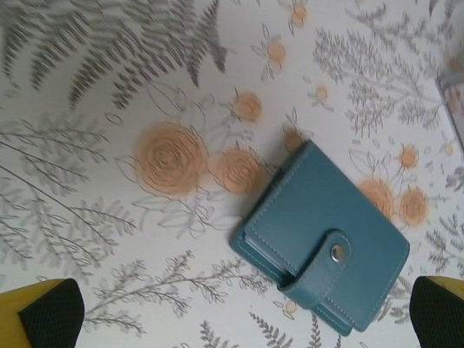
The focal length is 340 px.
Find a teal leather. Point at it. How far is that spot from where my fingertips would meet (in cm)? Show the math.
Where the fingertips would meet: pixel (245, 293), depth: about 9.4 cm
Teal leather: pixel (310, 210), depth: about 19.7 cm
Forward = object depth - fingertip depth = 19.7 - 9.4 = 10.3 cm
Right of the fingertips: about 4.0 cm
Down from the fingertips: about -1.1 cm
Straight-line distance = sqrt(forward^2 + right^2 + down^2) = sqrt(10.3^2 + 4.0^2 + (-1.1)^2) = 11.1 cm
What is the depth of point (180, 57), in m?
0.193
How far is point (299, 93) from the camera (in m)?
0.224
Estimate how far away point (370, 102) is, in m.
0.249
